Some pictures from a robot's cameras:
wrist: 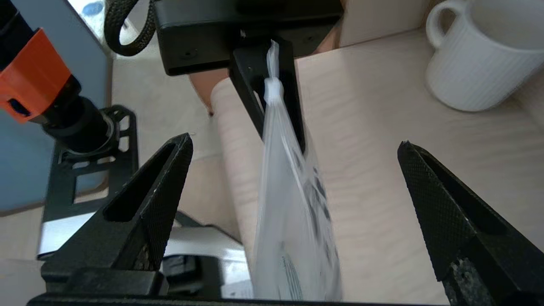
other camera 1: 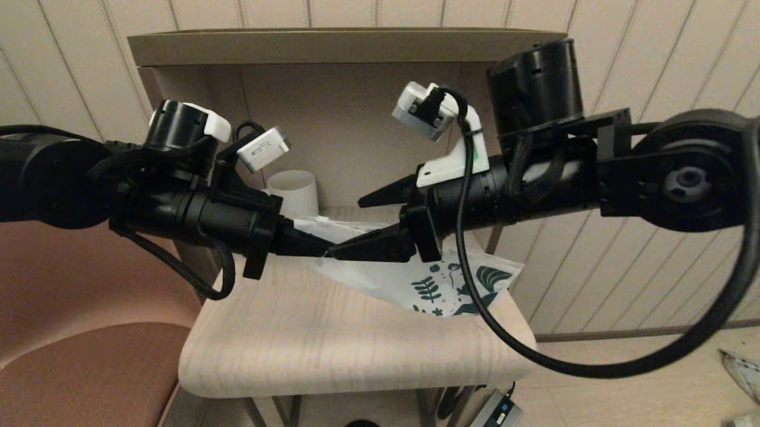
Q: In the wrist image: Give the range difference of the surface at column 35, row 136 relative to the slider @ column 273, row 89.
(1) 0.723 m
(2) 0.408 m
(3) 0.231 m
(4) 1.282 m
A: 1
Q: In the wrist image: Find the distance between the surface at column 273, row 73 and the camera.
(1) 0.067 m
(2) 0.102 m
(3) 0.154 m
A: 3
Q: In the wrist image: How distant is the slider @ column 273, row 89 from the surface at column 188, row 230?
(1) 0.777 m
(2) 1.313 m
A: 1
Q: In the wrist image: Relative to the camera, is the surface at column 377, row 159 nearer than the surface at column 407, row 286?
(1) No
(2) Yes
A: 1
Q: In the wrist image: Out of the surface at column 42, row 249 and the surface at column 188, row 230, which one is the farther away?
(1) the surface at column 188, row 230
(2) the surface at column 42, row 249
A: 1
